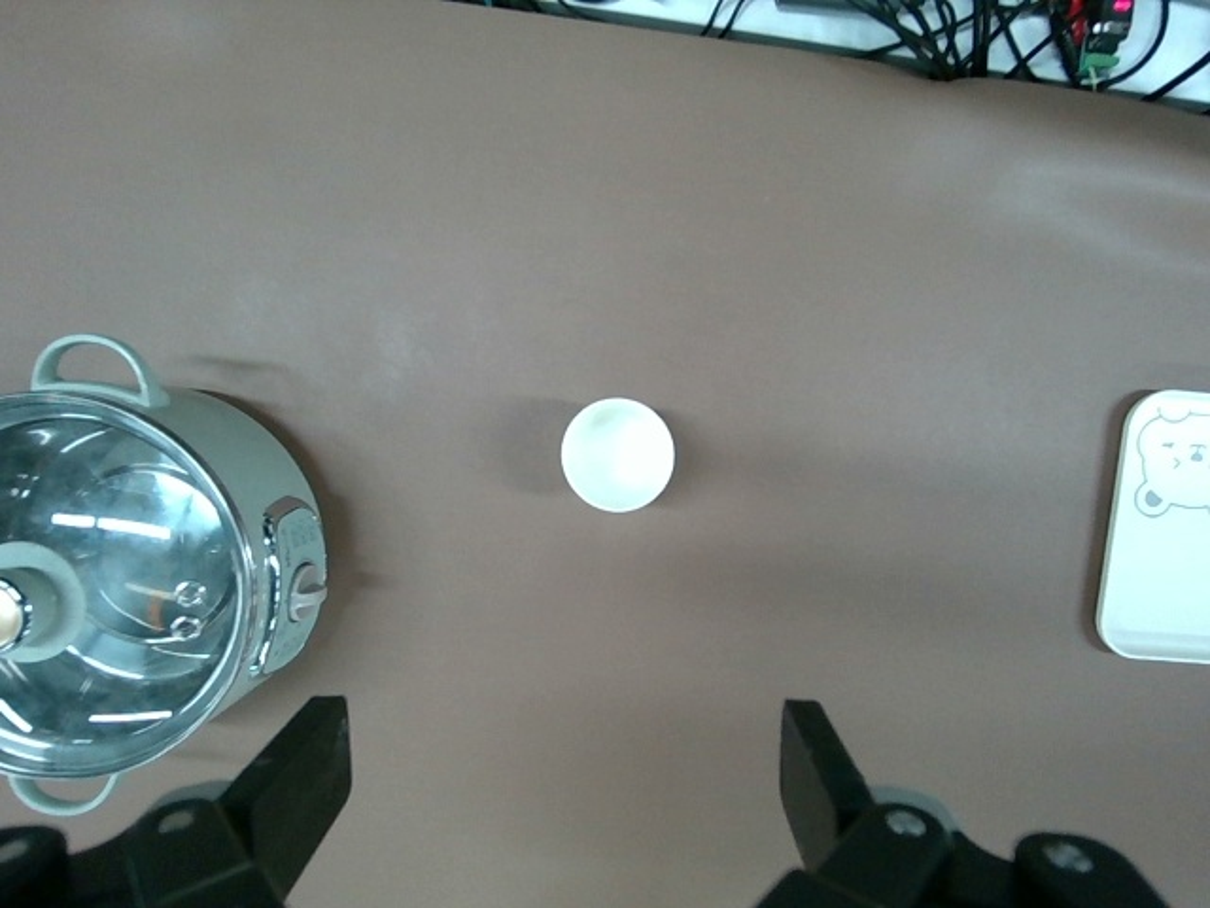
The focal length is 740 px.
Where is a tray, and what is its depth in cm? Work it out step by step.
Position in the image: (1163, 530)
Edge pixels: (1152, 392), (1152, 661)
Span in the image = 661 − 392 = 269 px
Physical span ≈ 22.2 cm
Distance from the camera = focal length × physical span ÷ span in the image = 740 × 22.2 ÷ 269 = 61.1 cm
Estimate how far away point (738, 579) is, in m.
0.595
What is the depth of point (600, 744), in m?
0.602
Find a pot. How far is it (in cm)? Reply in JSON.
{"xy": [133, 568], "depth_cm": 52.4}
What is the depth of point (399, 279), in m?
0.568
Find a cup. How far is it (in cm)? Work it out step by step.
Position in the image: (617, 454)
Edge pixels: (562, 441), (674, 469)
Span in the image = √((674 − 562)² + (469 − 441)²) = 115 px
Physical span ≈ 8.0 cm
Distance from the camera = focal length × physical span ÷ span in the image = 740 × 8.0 ÷ 115 = 51.5 cm
